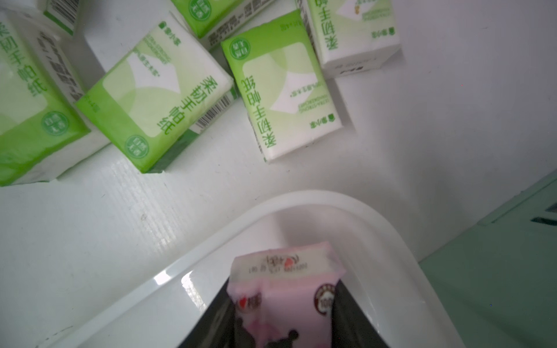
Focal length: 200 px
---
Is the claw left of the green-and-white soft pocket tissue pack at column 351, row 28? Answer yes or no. yes
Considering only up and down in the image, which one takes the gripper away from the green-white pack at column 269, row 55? down
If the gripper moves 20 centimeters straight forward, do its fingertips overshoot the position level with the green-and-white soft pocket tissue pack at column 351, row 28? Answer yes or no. yes
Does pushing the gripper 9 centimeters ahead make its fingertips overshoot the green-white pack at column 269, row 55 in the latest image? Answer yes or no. yes
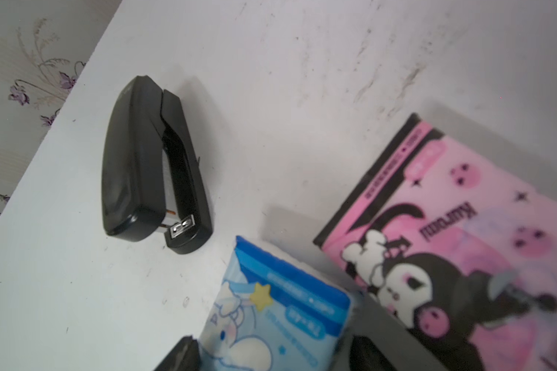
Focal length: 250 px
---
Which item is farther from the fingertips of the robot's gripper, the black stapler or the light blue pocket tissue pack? the black stapler
